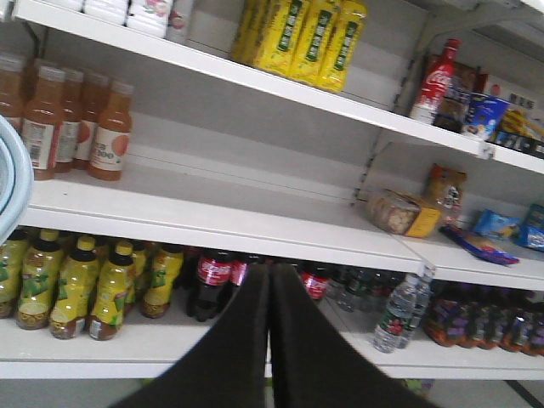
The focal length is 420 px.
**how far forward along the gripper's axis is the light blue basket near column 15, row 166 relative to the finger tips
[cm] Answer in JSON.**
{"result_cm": 13.5}

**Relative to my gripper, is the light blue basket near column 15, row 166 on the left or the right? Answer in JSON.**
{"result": "left"}

